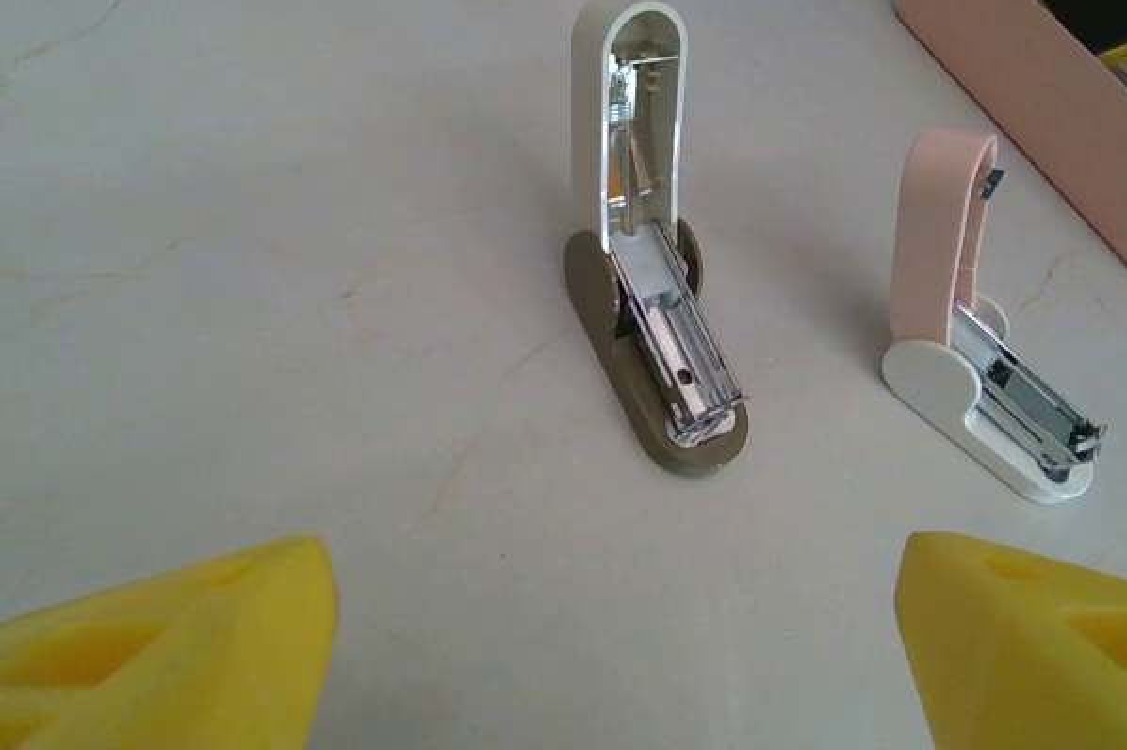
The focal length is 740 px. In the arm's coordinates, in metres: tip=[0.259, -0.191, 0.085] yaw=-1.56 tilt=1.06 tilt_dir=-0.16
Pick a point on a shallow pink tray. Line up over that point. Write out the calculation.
Shallow pink tray: pixel (1120, 146)
Going straight down, the gripper lands at: (518, 652)
Gap right in the picture ≈ 0.190 m
Gap up in the picture ≈ 0.158 m
Picture right, in the arm's axes = (cos(yaw), sin(yaw)) = (cos(-1.56), sin(-1.56)) = (0.011, -1.000)
Picture up, in the arm's axes = (-sin(yaw), cos(yaw)) = (1.000, 0.011)
Move = gap right · picture right + gap up · picture up = 0.190 · (0.011, -1.000) + 0.158 · (1.000, 0.011) = (0.160, -0.188) m
New position = tip + move = (0.259, -0.191) + (0.160, -0.188) = (0.419, -0.379) m
Distance to move = √(0.160² + (-0.188)²) = 0.247 m
Lined up already (within 0.02 m)? 0.247 ≥ 0.02, so no
